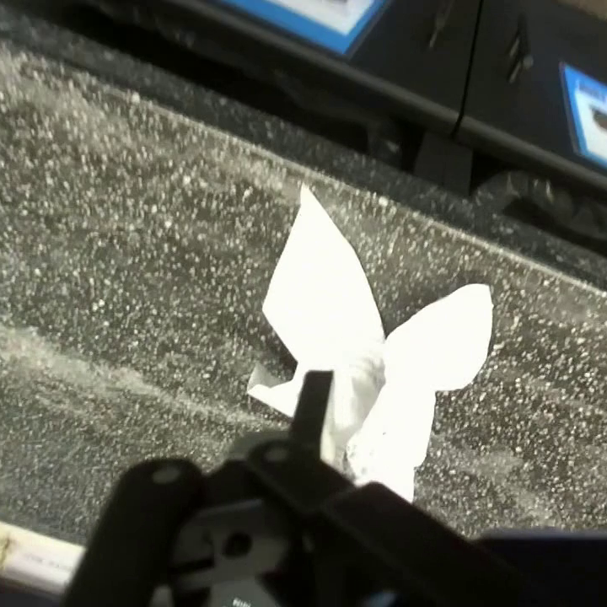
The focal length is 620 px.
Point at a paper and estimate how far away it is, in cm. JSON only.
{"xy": [392, 369], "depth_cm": 33.3}
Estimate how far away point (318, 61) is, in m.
0.447
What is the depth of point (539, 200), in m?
0.496
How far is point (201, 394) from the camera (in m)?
0.418
